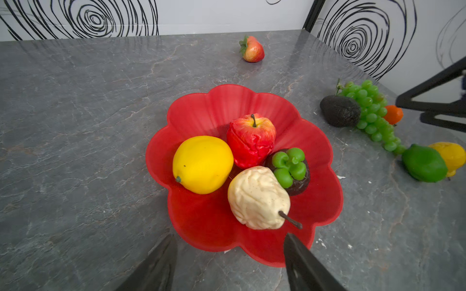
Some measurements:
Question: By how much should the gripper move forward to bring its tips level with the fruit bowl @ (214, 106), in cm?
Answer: 22.1

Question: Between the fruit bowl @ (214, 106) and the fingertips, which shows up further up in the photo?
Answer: the fruit bowl @ (214, 106)

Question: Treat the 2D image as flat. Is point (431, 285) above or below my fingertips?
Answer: below

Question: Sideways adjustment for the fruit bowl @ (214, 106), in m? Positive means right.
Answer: -0.026

